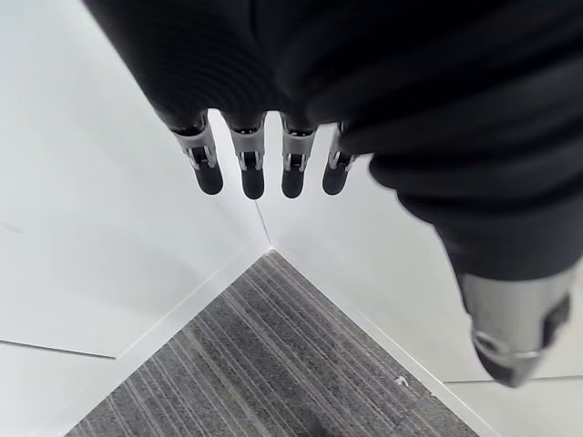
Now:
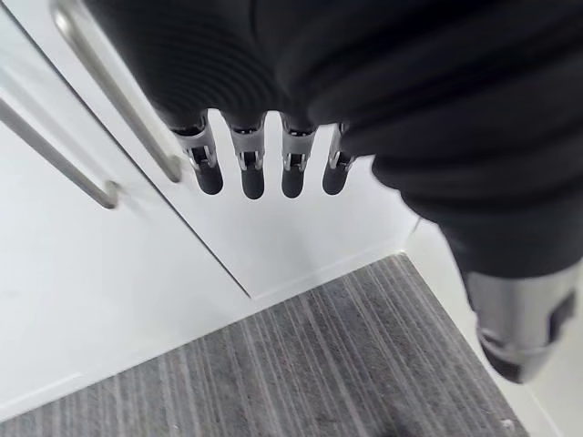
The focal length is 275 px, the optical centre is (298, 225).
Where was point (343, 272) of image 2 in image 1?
[222, 288]
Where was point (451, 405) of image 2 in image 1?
[349, 383]
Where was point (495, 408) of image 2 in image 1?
[386, 370]
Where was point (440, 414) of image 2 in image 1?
[342, 397]
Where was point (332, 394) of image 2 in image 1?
[236, 422]
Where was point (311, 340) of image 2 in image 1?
[205, 372]
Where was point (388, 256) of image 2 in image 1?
[260, 257]
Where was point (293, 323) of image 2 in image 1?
[183, 362]
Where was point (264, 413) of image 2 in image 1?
out of view
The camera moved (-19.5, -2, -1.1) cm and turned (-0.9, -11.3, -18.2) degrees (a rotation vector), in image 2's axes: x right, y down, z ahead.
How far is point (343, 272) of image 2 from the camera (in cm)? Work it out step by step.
Match in image 1: (222, 288)
Lens distortion: small
Corrected for the turn = (222, 288) rotated by (0.9, 11.3, 18.2) degrees = (263, 264)
Parallax in x = 263 - 343 = -80 px
Pixels from centre = 263 - 298 = -35 px
Depth = (focal length * move right - pixels from centre * move ahead) / parallax = (275 * (-19.5) - (-35) * (-1.1)) / (-80) = (-5362.5 - 38.5) / (-80) = -5401 / (-80) = 67.5 cm
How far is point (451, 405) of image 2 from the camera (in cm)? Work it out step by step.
Match in image 1: (349, 383)
Lens distortion: small
Corrected for the turn = (349, 383) rotated by (0.9, 11.3, 18.2) degrees = (352, 400)
Parallax in x = 352 - 451 = -99 px
Pixels from centre = 352 - 298 = 54 px
Depth = (focal length * move right - pixels from centre * move ahead) / parallax = (275 * (-19.5) - 54 * (-1.1)) / (-99) = (-5362.5 - (-59.4)) / (-99) = -5303.1 / (-99) = 53.6 cm
